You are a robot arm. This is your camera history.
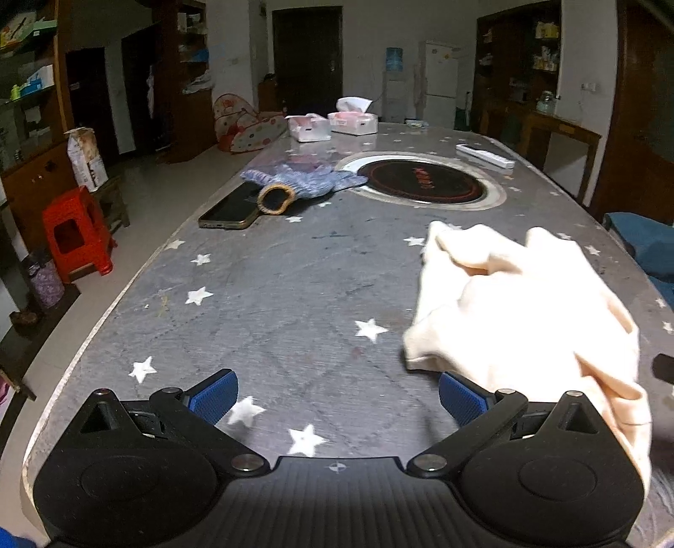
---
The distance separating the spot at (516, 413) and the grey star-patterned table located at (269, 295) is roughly 0.224 m.
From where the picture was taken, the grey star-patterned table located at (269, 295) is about 0.267 m away.
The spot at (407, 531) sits 0.041 m from the camera.
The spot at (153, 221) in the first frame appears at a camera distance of 1.905 m.
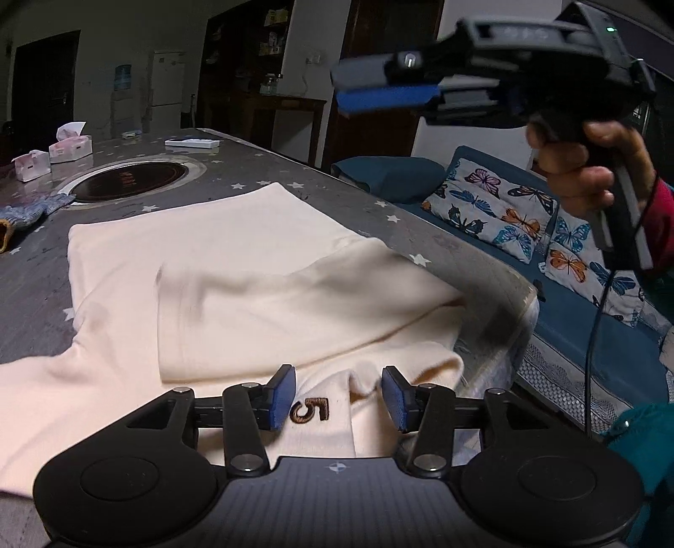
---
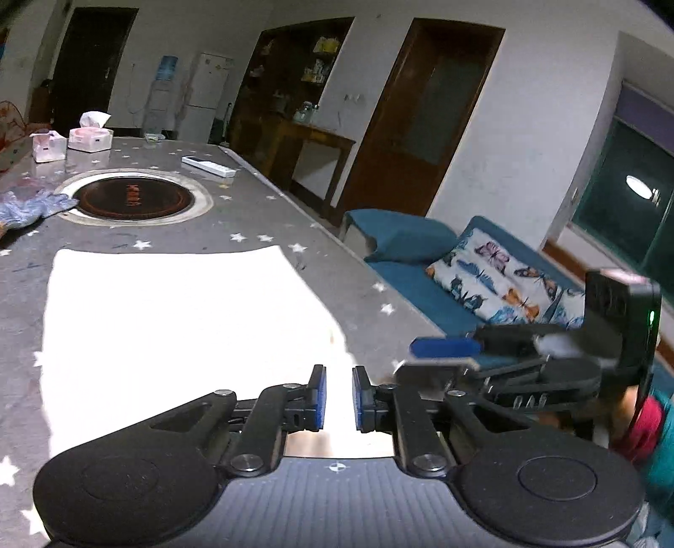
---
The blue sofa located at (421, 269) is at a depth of 1.495 m.
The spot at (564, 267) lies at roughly 1.505 m from the camera.
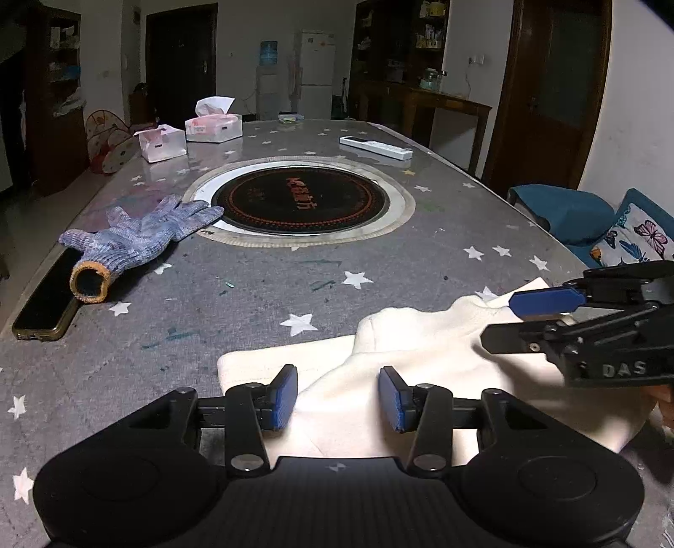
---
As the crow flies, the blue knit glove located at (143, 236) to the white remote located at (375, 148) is 0.470 m.
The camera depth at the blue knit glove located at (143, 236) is 0.258 m.
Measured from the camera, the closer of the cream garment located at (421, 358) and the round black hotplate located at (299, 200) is the cream garment.
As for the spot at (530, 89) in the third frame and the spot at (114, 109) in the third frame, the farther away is the spot at (114, 109) in the third frame.
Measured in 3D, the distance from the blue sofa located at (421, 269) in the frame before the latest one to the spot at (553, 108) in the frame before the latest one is 1.310 m.
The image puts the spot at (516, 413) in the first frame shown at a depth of 0.077 m.
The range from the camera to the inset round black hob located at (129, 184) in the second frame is 0.418 m.
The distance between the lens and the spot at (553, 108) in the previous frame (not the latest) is 1.249 m.
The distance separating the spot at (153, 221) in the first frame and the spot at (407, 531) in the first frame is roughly 2.360 m.
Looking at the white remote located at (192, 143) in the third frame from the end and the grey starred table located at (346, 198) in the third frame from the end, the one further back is the white remote.
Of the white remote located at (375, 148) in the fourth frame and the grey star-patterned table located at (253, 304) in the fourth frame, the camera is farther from the white remote.
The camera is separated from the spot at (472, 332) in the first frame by 0.173 m.
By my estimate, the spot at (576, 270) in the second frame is 1.118 m from the camera.
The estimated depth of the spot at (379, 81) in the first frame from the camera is 3.871 m.
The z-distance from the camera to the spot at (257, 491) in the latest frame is 0.052 m.
